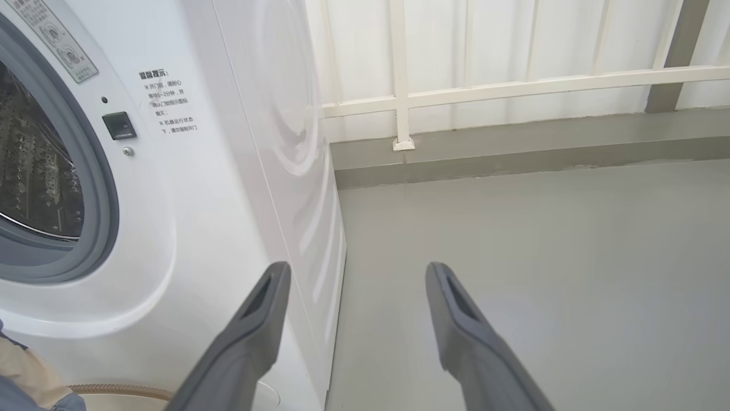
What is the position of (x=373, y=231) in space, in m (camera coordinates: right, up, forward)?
(0.022, -0.067, 0.878)

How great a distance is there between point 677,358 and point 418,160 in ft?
2.33

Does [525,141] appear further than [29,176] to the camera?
Yes

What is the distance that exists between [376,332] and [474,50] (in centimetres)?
82.6

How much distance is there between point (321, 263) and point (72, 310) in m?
0.33

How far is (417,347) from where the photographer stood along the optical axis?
58.3 cm

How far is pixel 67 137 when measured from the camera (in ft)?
0.92

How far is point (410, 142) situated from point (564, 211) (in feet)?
1.57

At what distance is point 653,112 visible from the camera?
3.732ft

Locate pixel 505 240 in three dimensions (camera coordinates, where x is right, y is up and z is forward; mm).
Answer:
(318, -80, 791)

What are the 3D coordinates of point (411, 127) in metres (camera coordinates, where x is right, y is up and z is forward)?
(0.157, 0.264, 1.176)

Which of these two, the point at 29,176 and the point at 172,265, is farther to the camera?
the point at 29,176

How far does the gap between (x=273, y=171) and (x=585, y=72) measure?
1.06 m

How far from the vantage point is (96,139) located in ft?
0.94

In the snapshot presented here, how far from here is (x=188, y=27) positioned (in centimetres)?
22.6

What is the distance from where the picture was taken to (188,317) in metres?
0.37

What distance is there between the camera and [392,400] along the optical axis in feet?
1.68

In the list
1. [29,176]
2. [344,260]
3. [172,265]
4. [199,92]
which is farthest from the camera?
[344,260]

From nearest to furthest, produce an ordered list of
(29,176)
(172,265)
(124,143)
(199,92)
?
(199,92) < (124,143) < (172,265) < (29,176)

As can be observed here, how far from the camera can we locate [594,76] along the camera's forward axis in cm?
101.7

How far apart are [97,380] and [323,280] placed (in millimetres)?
353

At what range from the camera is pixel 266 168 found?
34.0 cm

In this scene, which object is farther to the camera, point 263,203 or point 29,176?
point 29,176
